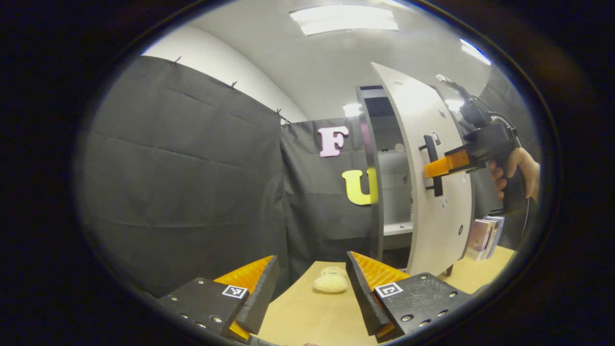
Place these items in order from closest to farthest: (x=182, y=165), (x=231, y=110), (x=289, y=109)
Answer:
1. (x=182, y=165)
2. (x=231, y=110)
3. (x=289, y=109)

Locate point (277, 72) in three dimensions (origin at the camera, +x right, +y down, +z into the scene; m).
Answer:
(-0.548, -2.178, 2.271)

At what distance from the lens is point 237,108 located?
113.3cm

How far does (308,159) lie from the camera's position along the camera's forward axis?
146.1cm

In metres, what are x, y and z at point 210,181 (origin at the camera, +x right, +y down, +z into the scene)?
(-0.589, 0.056, 0.802)

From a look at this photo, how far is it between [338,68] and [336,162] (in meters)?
2.12

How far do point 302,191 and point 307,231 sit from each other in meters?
0.40

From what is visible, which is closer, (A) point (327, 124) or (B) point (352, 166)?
(B) point (352, 166)

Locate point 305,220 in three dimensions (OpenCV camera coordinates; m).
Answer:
(-0.013, 0.437, 1.215)

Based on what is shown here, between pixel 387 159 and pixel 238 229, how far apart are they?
1031mm

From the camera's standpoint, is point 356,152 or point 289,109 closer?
point 356,152

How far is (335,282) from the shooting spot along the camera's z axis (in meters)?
0.51

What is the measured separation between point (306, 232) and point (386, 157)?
2.898ft

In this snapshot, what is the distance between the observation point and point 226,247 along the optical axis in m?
0.73

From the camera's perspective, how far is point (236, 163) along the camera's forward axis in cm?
102.1

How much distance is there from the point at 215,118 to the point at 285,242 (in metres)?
1.23

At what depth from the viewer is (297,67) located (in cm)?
214.1

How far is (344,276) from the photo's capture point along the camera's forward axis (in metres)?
0.57

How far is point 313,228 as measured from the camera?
1171mm

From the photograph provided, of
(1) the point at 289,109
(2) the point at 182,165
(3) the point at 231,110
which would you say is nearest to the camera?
(2) the point at 182,165

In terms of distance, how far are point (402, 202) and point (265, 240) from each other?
960 millimetres

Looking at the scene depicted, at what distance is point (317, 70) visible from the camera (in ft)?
7.16

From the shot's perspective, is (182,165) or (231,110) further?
(231,110)
